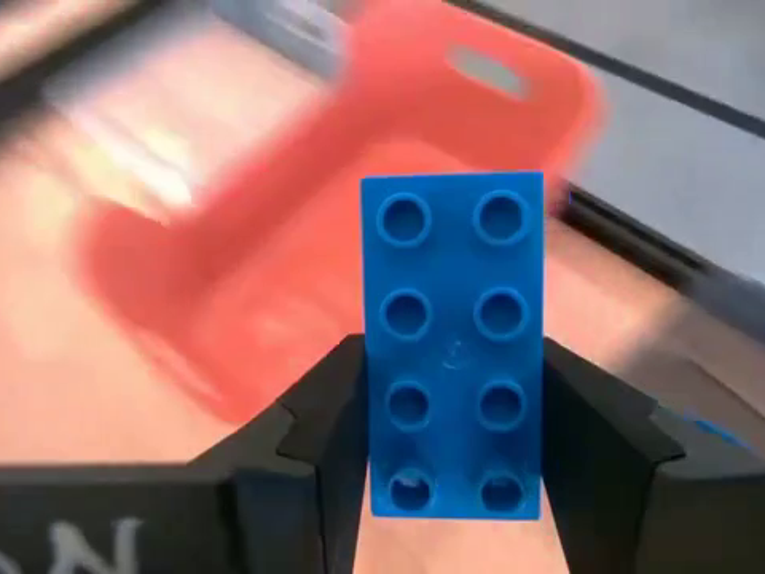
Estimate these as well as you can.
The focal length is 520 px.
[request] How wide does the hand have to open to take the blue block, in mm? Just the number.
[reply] 31
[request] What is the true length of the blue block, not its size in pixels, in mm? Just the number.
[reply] 61
